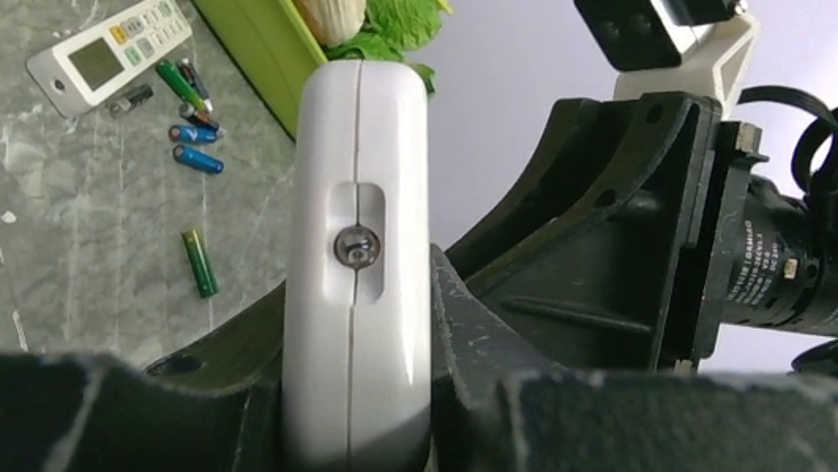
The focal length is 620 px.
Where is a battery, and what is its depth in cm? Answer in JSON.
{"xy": [193, 239], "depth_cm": 38.3}
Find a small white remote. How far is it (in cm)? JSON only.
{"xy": [93, 62], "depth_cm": 33.4}
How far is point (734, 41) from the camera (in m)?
0.22
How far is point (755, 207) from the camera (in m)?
0.22
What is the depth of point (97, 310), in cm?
29.9
